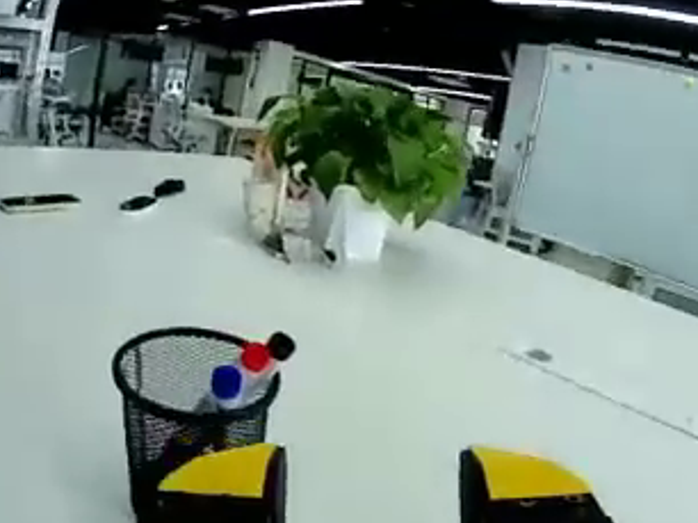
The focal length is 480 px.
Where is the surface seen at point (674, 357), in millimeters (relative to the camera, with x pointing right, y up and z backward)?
(506, -158, -618)

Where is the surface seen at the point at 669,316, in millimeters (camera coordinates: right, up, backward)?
(664, -124, -836)

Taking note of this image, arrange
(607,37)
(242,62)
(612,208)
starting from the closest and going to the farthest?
(612,208) < (607,37) < (242,62)

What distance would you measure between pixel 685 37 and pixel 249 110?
16.192ft

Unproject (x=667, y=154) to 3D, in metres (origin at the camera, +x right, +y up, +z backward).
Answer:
(0.877, 0.283, -1.091)

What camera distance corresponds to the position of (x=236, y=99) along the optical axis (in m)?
5.565

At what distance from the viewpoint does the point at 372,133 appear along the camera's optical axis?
72.8 centimetres

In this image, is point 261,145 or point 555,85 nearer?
point 261,145

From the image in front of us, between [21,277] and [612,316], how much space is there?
0.926 metres

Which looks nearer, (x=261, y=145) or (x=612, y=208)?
(x=261, y=145)

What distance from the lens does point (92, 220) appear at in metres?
0.760

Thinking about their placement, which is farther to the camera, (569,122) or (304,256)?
(569,122)

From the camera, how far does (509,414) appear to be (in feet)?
1.401

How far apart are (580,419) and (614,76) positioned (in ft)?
3.775

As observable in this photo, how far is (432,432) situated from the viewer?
1.256 ft

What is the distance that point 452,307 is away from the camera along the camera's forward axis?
70.0 cm

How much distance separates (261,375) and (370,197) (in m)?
0.544

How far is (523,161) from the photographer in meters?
1.417

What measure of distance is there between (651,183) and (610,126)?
20.7 cm

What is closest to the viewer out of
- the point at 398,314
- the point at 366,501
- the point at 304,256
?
the point at 366,501

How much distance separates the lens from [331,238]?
0.823 meters

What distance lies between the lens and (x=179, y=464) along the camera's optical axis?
0.688 ft

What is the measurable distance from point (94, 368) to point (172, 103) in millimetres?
5745
